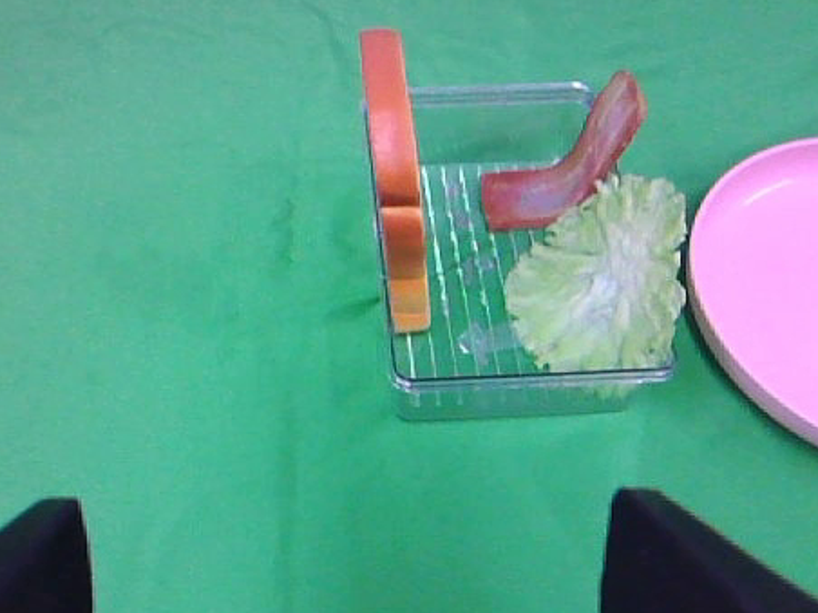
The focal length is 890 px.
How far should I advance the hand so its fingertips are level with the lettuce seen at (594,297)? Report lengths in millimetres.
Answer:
338 millimetres
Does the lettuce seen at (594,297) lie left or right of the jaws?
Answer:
right
